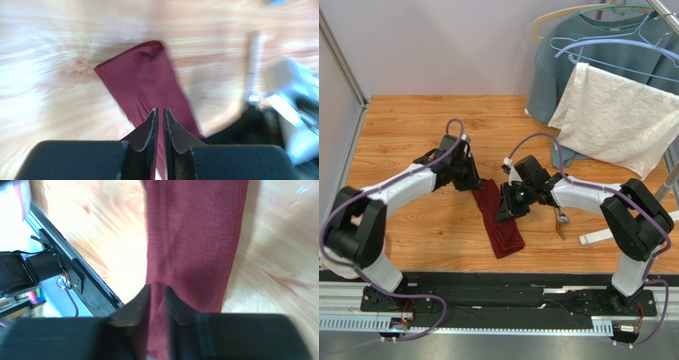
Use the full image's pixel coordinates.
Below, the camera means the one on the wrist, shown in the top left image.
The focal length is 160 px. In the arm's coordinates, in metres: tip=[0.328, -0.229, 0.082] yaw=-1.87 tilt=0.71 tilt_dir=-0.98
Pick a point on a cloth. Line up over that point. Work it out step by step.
Cloth: at (146, 82)
Going straight down, the gripper lands at: (135, 90)
Gap right in the image: about 0.014 m
Gap up in the image: about 0.008 m
Image right, in the arm's axes = (cos(yaw), sin(yaw)) = (cos(-1.87), sin(-1.87)) = (-0.295, -0.956)
Image up, in the arm's axes = (-sin(yaw), cos(yaw)) = (0.956, -0.295)
Move = gap right * image right + gap up * image up = 0.014 * (-0.295, -0.956) + 0.008 * (0.956, -0.295) = (0.004, -0.016) m
Goal = tip + move = (0.328, -0.229) + (0.004, -0.016) = (0.332, -0.245) m
Length of the move = sqrt(0.004^2 + (-0.016)^2) = 0.016 m
Lined up before the move (within 0.02 m)? 0.016 < 0.02, so yes
